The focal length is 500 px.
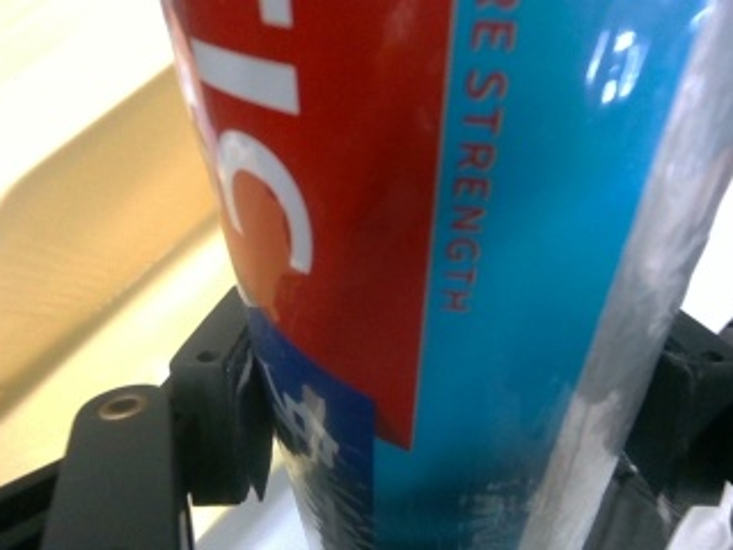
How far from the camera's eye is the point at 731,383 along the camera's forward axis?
0.222 ft

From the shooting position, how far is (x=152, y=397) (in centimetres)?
7.0

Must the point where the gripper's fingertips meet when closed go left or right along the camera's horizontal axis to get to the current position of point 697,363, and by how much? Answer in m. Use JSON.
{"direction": "right", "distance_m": 0.033}

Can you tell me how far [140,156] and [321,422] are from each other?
233 mm

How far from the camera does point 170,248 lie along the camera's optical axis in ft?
1.167

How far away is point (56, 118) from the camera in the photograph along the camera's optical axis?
1.177 ft

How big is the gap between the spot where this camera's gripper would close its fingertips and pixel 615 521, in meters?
0.351

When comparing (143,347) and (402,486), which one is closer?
(402,486)

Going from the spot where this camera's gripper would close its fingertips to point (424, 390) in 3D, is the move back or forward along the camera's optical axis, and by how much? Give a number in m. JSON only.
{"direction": "back", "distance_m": 0.058}

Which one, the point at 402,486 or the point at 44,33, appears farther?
the point at 44,33

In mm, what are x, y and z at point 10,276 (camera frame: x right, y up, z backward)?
(-179, -1, -258)

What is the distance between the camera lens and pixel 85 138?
219 millimetres

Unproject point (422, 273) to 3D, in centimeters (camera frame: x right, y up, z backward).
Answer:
(0.5, 0.0, -4.8)

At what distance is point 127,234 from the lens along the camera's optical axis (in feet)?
1.004

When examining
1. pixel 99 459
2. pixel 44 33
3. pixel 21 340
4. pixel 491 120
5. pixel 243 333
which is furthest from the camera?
pixel 44 33

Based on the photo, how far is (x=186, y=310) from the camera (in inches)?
13.86

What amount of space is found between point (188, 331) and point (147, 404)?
0.978ft

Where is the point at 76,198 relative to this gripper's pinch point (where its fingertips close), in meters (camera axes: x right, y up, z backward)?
(-0.155, 0.045, -0.134)

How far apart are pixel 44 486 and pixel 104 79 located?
37.3cm

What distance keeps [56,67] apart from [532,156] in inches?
16.58

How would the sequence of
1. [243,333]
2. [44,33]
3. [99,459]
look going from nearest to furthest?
1. [99,459]
2. [243,333]
3. [44,33]

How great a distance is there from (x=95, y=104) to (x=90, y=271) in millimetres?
133

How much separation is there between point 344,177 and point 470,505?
48 mm

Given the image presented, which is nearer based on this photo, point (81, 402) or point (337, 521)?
point (337, 521)

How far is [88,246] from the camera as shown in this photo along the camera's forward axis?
28.7 cm

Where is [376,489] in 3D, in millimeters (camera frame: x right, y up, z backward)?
(2, -29, -67)

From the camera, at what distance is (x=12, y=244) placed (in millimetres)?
239
